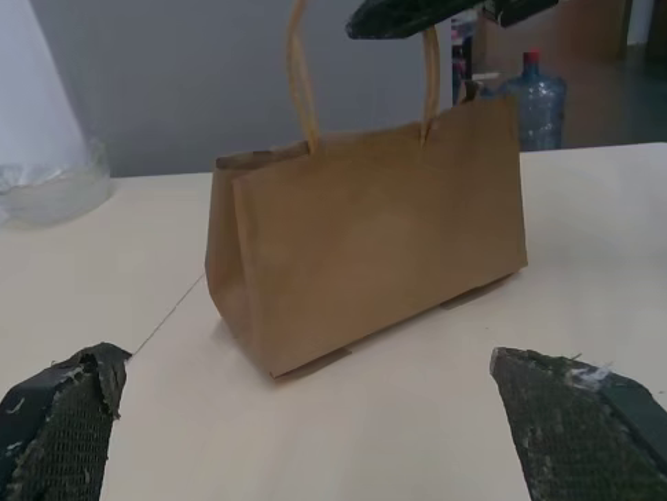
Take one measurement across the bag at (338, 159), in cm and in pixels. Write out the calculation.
Real span ≈ 17.0 cm
Opposite edges: (211, 216), (474, 100)
Apparent span = √((474 − 211)² + (216 − 100)²) = 287 px
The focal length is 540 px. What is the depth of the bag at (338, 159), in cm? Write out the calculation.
Distance from the camera = focal length × real span ÷ apparent span = 540 × 17.0 ÷ 287 = 32.0 cm
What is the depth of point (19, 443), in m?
0.067
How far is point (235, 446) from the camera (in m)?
0.308
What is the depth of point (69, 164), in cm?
80.5
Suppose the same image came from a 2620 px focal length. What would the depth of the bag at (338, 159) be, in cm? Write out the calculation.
Distance from the camera = focal length × real span ÷ apparent span = 2620 × 17.0 ÷ 287 = 155.2 cm
